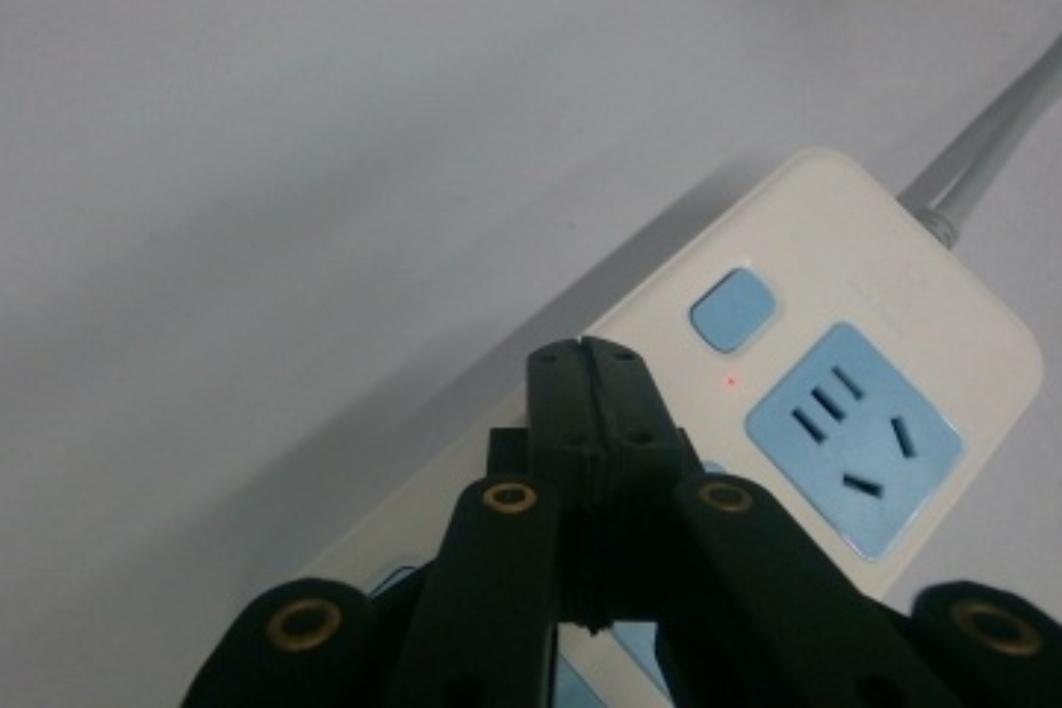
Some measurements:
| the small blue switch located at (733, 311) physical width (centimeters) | 1.1 |
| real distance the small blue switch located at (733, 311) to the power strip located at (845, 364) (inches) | 1.0 |
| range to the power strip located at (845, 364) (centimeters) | 12.5 |
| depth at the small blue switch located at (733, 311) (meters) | 0.125 |
